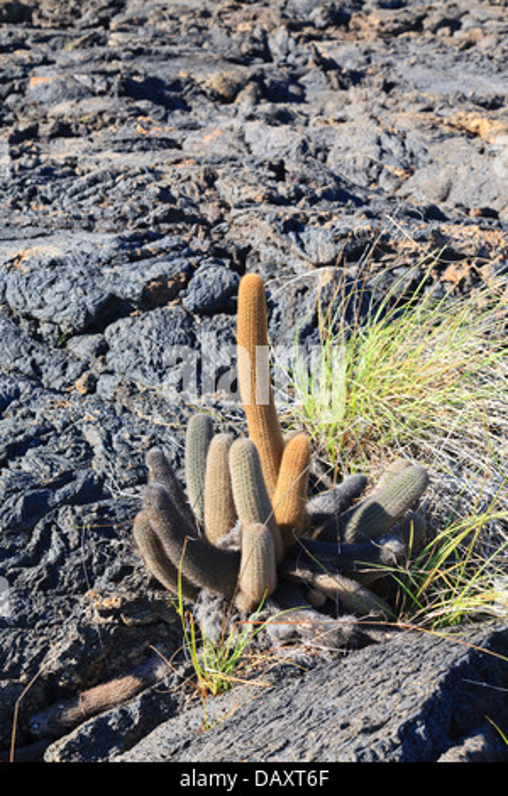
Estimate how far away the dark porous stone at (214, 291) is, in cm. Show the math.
Edge pixels: (184, 291), (237, 291)
Real size ≈ 27.8 cm
Size in the image = 237 − 184 = 53 px
Focal length ≈ 760 px
Depth = focal length × real size / size in the image = 760 × 27.8 / 53 = 398.6 cm
